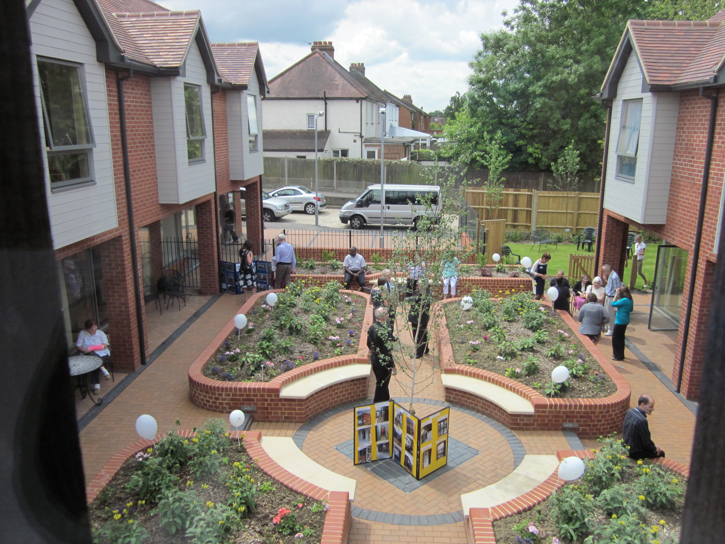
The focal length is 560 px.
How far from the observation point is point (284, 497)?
6258 mm

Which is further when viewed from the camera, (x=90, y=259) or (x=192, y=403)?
(x=90, y=259)

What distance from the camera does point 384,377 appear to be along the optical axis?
342 inches

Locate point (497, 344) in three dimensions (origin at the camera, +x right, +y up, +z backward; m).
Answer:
(2.58, -1.38, -10.75)

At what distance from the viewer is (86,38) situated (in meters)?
8.84

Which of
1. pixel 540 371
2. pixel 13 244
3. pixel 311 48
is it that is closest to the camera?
pixel 13 244

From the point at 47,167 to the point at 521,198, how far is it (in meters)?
21.7

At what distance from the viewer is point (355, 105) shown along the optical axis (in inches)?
1622

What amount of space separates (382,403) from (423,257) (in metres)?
2.13

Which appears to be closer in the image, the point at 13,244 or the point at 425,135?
the point at 13,244

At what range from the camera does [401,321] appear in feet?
40.9

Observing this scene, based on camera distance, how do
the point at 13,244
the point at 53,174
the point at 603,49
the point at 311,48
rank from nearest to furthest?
the point at 13,244, the point at 53,174, the point at 603,49, the point at 311,48

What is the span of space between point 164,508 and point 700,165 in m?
9.66

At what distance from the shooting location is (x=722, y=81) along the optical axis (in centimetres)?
875

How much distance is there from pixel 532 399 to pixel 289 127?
37.2 m

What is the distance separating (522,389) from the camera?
8.94m

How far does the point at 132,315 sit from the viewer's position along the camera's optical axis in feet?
34.4

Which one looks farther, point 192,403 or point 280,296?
point 280,296

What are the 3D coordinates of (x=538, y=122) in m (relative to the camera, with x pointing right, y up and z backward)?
(9.15, 7.76, -29.14)

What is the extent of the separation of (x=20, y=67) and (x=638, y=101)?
12112 millimetres

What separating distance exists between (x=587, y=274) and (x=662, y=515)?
33.9 feet

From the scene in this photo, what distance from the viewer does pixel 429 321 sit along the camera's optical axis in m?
10.3

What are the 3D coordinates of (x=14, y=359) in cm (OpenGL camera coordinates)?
(-135, -34, -218)
